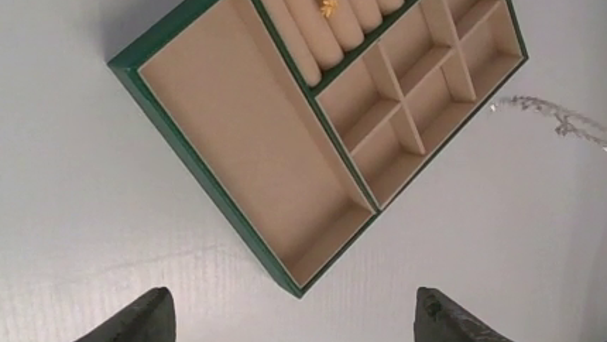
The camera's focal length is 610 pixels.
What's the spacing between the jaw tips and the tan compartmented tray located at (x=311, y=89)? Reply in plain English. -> Measured from the fingertips, the tan compartmented tray located at (x=311, y=89) is 0.178 meters away.
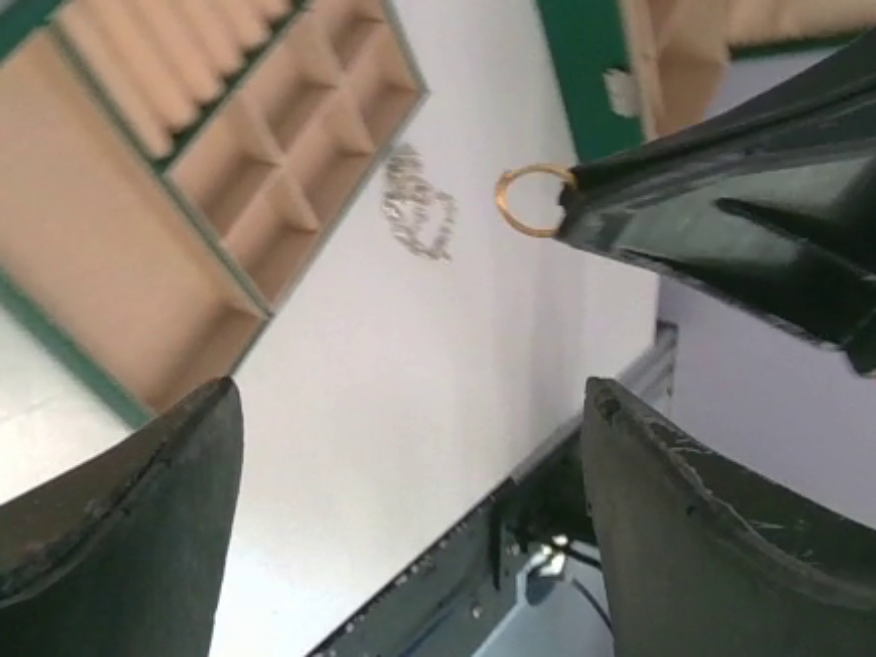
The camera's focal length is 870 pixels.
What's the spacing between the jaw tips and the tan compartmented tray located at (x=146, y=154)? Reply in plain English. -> Measured from the fingertips, the tan compartmented tray located at (x=146, y=154) is 0.191 meters away.
